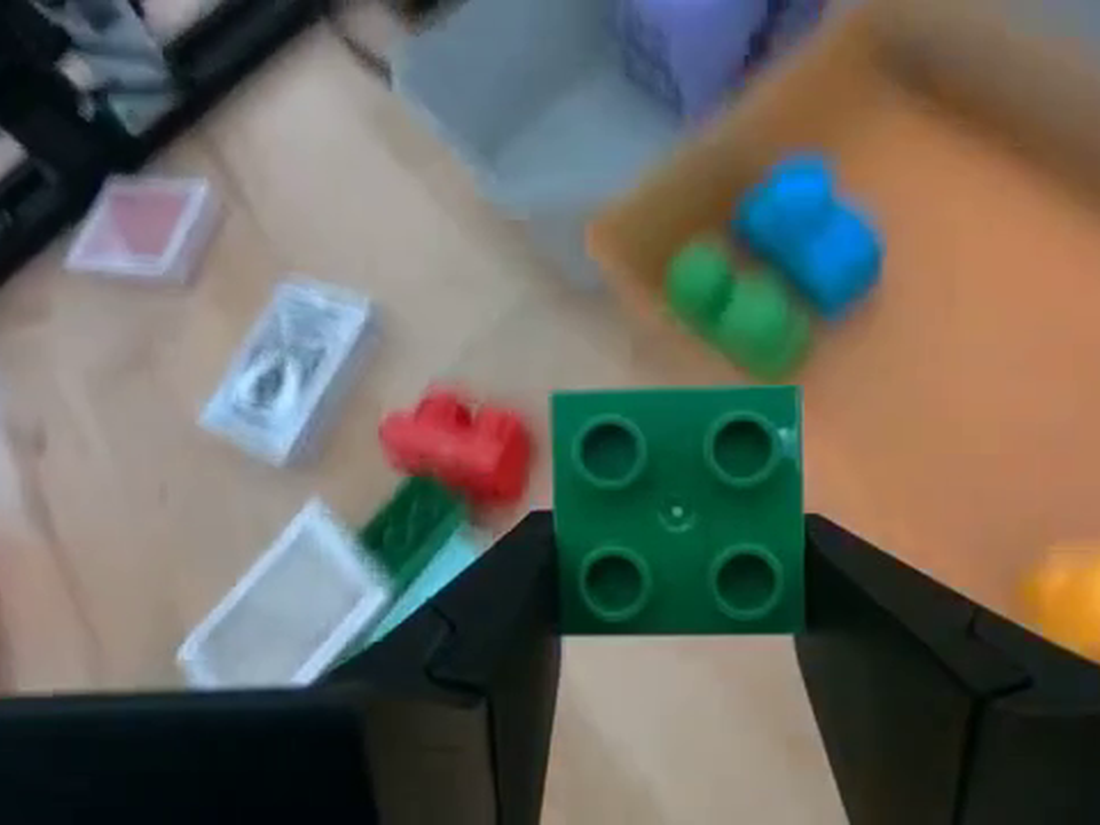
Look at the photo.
1. Grasp planning: width of the green brick at x=677, y=459?
Roughly 3.0 centimetres
2. Could you tell me the width of the blue plastic brick at x=798, y=228?
Roughly 3.4 centimetres
3. Find the distance between the blue plastic brick at x=798, y=228 and the camera.
Roughly 29.0 centimetres
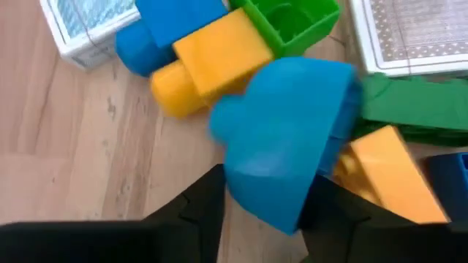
4. Find the distance between the blue plastic brick at x=281, y=126 and the camera.
Roughly 7.9 centimetres
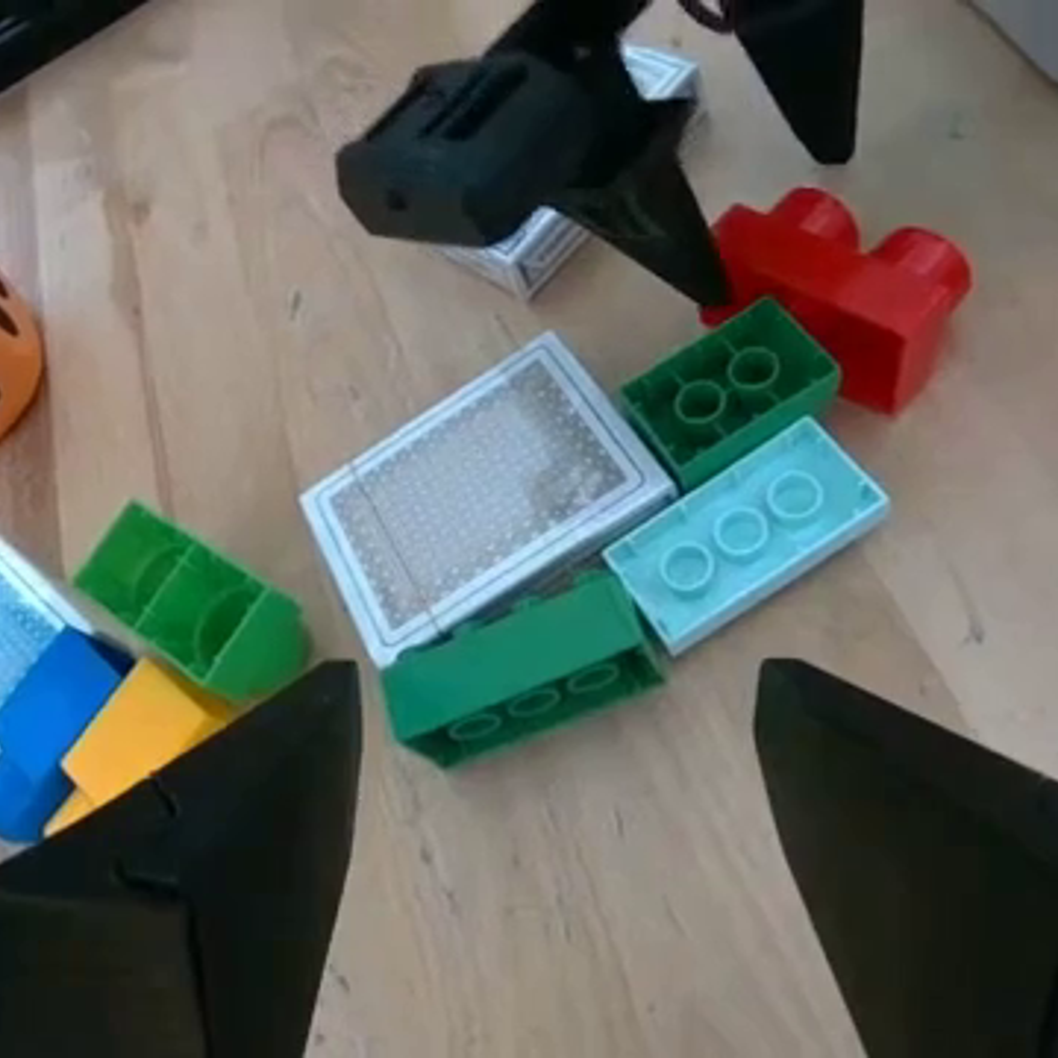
5. Find the distance between the long green brick at x=542, y=665 and the camera.
Roughly 21.9 centimetres
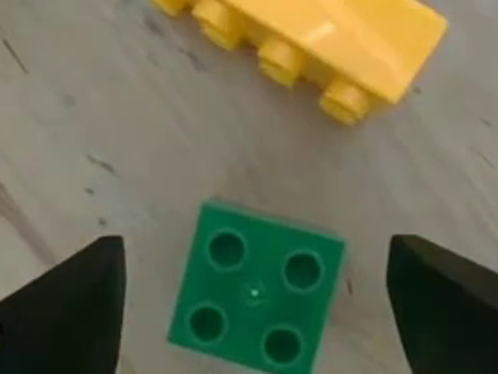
6. Find the distance between the small green brick at x=262, y=263 and the camera.
Roughly 12.6 centimetres
